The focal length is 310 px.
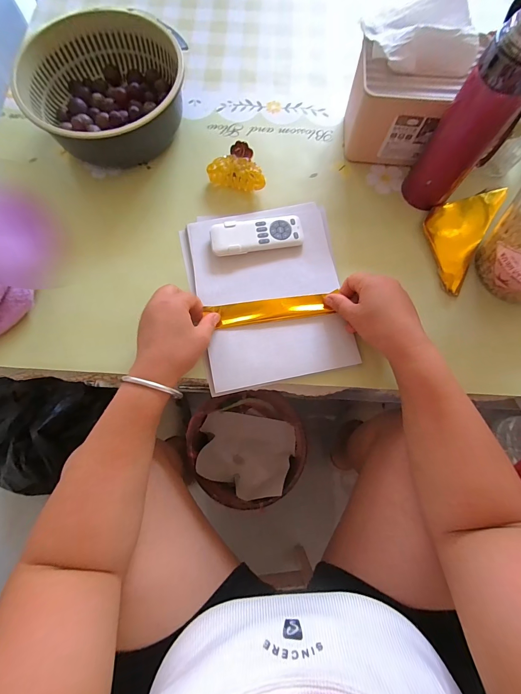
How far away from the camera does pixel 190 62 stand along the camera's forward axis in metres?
0.522

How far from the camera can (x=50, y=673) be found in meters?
0.209

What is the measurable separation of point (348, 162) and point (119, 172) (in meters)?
0.353

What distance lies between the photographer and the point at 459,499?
0.981ft

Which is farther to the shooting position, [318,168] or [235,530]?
[235,530]

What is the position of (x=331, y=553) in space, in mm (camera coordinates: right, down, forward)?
(109, 316, 468)

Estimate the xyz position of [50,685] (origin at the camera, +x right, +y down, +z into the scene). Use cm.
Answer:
(-14.0, 22.6, 20.3)

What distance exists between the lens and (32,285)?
1.305ft

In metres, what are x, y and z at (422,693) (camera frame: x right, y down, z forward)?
(0.108, 0.231, 0.204)

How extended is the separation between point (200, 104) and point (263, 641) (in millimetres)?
695

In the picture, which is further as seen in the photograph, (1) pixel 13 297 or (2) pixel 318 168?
(2) pixel 318 168

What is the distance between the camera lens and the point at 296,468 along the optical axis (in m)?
0.582

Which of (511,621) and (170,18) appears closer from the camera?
(511,621)

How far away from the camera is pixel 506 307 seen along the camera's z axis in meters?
0.411

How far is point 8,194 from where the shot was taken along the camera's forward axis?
17.23 inches

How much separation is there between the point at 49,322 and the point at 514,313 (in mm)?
620

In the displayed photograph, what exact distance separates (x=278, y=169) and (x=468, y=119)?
24.3 centimetres

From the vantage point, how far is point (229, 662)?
0.757 feet

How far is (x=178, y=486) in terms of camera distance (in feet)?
1.403

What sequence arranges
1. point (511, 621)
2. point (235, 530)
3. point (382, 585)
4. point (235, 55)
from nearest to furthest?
point (511, 621)
point (382, 585)
point (235, 55)
point (235, 530)

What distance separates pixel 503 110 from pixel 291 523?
3.304ft

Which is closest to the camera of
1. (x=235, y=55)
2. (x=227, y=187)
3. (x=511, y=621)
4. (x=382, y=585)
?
(x=511, y=621)

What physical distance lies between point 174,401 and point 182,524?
0.432 m
